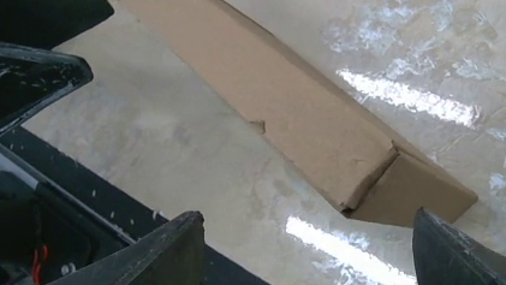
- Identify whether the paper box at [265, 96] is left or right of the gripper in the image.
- left
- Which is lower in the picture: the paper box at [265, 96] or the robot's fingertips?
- the robot's fingertips
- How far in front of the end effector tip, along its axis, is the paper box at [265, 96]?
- approximately 60 mm
